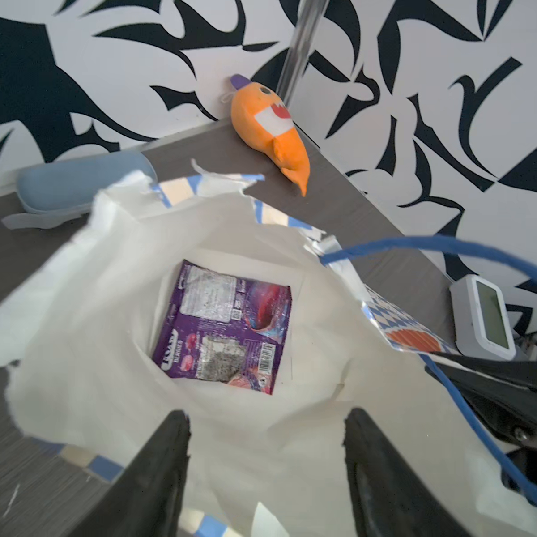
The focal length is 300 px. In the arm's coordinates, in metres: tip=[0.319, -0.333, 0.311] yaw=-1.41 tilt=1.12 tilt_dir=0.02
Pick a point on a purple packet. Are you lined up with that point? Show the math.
Purple packet: pixel (222, 334)
Going straight down, the gripper lands at: (185, 475)
Gap right in the image ≈ 0.020 m
Gap up in the image ≈ 0.127 m
Image right, in the arm's axes = (cos(yaw), sin(yaw)) = (cos(-1.41), sin(-1.41)) = (0.160, -0.987)
Image up, in the arm's axes = (-sin(yaw), cos(yaw)) = (0.987, 0.160)
Move = gap right × image right + gap up × image up = 0.020 × (0.160, -0.987) + 0.127 × (0.987, 0.160) = (0.129, 0.001) m
Target = tip + move = (0.319, -0.333) + (0.129, 0.001) = (0.448, -0.332) m
Distance to move = √(0.129² + 0.001²) = 0.129 m
Lined up (within 0.02 m)? 0.129 ≥ 0.02, so no
